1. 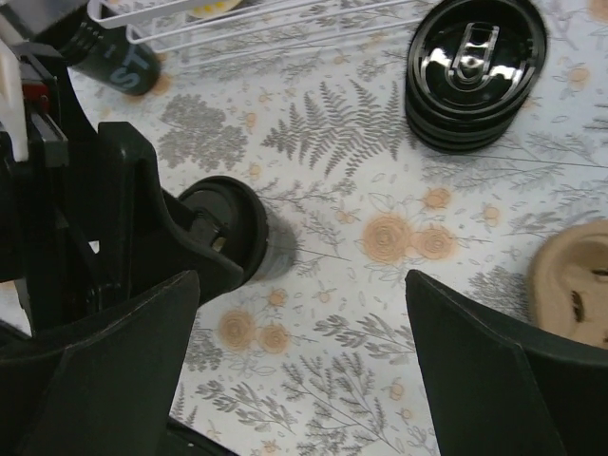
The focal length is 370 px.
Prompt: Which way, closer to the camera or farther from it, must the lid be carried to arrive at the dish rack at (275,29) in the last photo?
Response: Farther.

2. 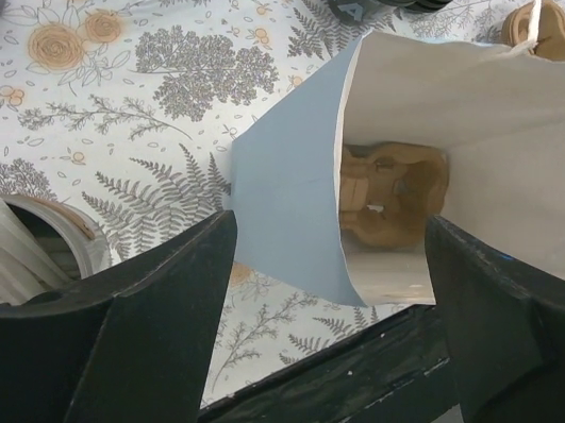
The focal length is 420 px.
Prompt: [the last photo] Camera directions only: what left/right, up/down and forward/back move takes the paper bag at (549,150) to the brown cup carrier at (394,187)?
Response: Left by 97mm; down by 33mm; forward by 135mm.

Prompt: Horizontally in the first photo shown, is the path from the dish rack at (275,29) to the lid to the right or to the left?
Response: Right.

